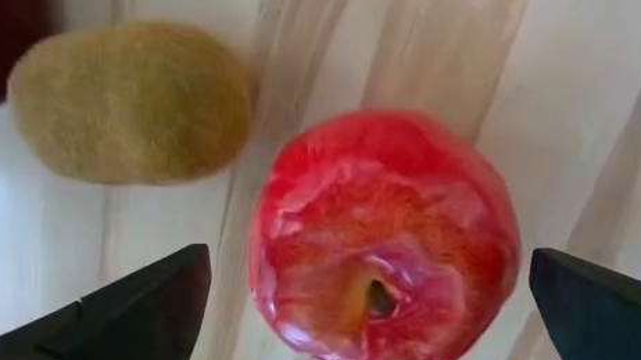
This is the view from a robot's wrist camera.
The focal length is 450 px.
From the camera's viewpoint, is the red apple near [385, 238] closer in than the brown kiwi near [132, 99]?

yes

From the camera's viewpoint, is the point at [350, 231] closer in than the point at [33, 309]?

yes

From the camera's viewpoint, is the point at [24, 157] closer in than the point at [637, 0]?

no

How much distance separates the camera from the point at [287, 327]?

12.0 cm from the camera.

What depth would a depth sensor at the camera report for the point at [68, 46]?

13.0 cm from the camera.

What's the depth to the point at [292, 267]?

Around 11.3 cm.

